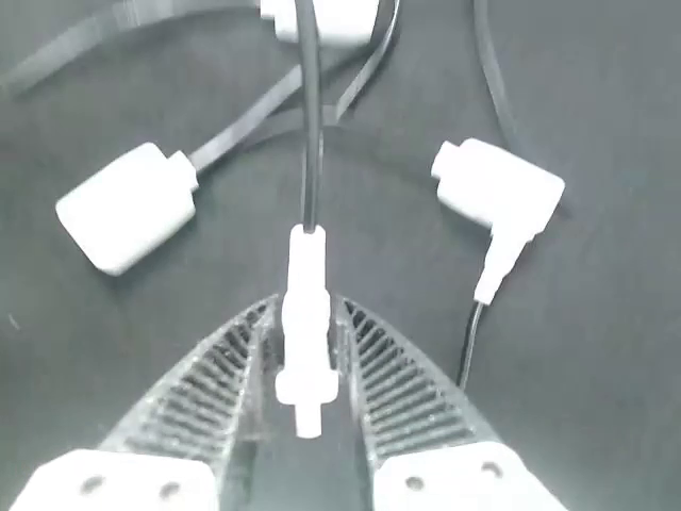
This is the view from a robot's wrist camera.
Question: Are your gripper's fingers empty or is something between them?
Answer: A white connector is between them.

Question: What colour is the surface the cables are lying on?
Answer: The surface is dark grey.

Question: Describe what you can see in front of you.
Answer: Several cables with white connectors are spread over a plain, dark surface. One slim connector on a dark cable sits between my two ribbed gripper fingers, while chunkier white connectors lie to the left, to the right and at the top of the view.

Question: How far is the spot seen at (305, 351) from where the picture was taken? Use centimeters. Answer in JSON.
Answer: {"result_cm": 12.0}

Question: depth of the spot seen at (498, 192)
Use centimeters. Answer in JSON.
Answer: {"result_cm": 22.3}

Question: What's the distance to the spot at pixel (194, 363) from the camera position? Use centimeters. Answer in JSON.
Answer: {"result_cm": 10.0}

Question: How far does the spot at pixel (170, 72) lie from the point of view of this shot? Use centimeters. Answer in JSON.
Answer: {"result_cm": 24.5}

